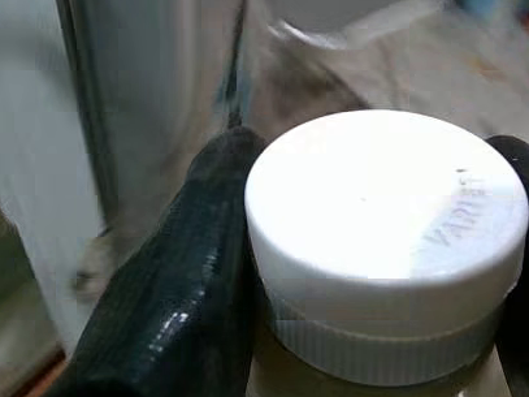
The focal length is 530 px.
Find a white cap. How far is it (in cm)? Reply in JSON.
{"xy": [387, 218], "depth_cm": 6.4}
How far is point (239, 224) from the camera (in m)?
0.066
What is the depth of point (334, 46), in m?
0.869
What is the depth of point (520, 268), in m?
0.064
